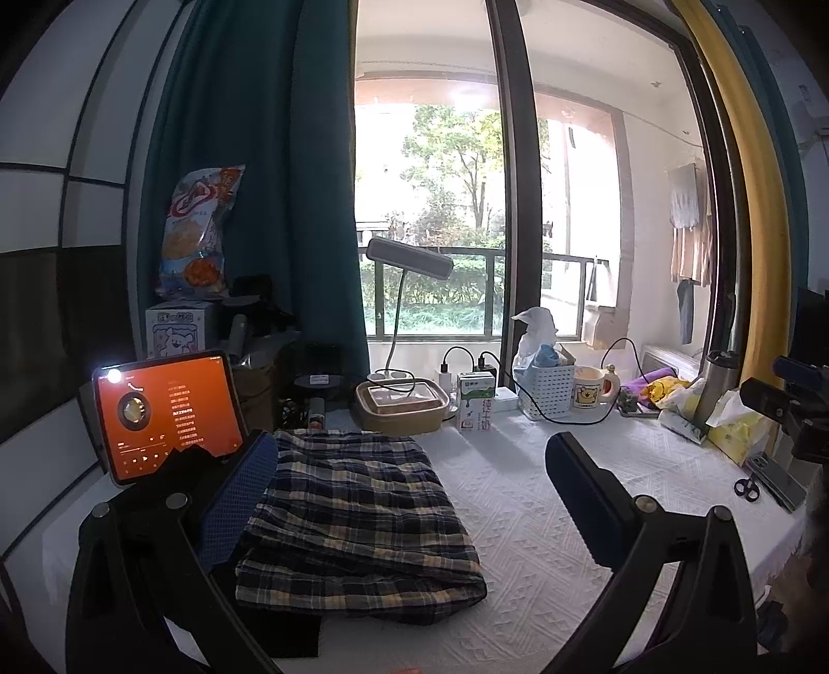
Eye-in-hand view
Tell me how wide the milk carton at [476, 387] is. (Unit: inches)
2.6 in
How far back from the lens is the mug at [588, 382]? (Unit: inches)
23.4 in
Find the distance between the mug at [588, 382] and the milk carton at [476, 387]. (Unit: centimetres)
26.3 cm
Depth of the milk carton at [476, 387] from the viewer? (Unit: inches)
21.9 in
